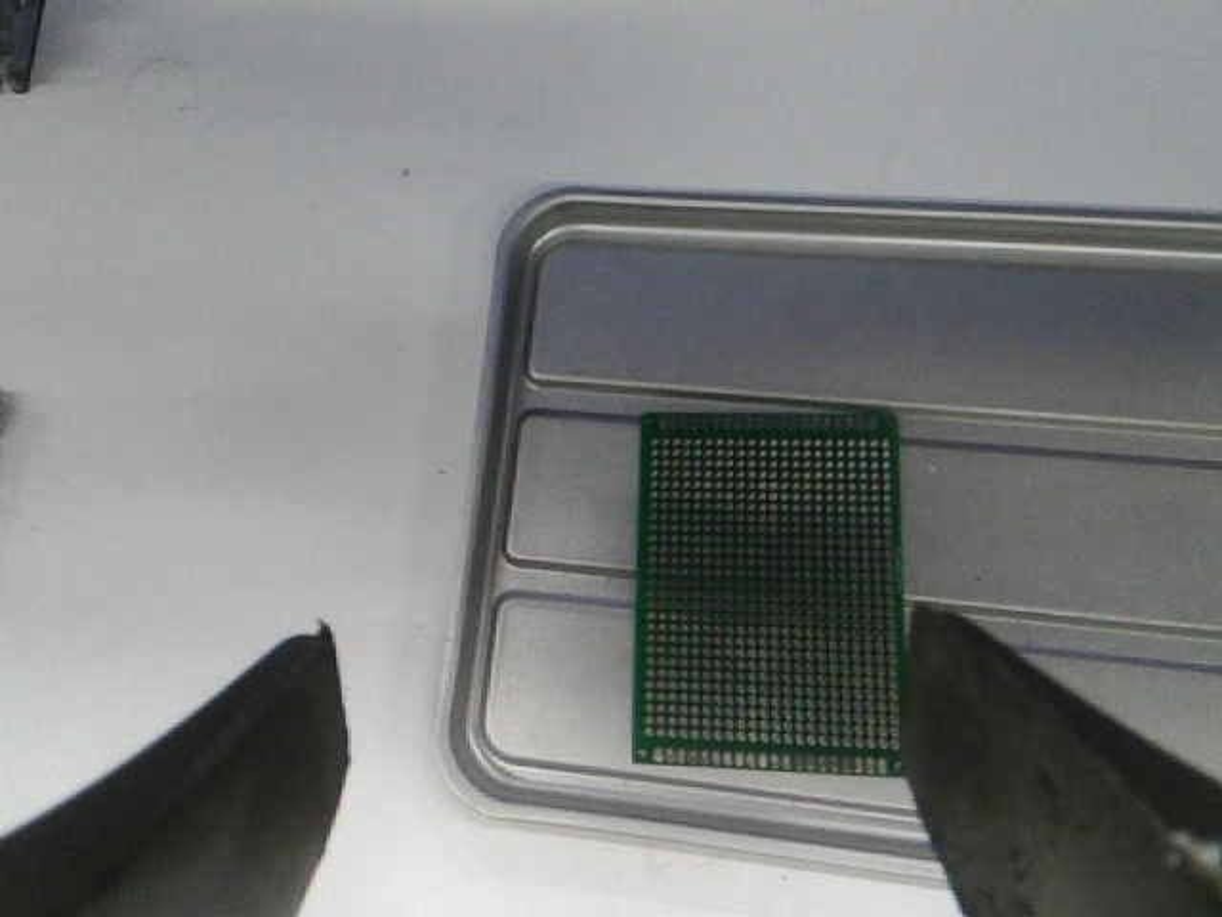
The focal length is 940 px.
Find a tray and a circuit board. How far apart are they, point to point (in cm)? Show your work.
Tray: pixel (575, 631), depth ≈ 22.0 cm
Circuit board: pixel (768, 589), depth ≈ 21.7 cm
Gap across the image ≈ 4.6 cm
Depth gap = 22.0 − 21.7 = 0.3 cm
Total distance = √(gap across the image² + depth gap²) = √(4.6² + 0.3²) = 4.6 cm
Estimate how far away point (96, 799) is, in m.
0.079
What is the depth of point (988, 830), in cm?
9.5
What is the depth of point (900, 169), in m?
0.236
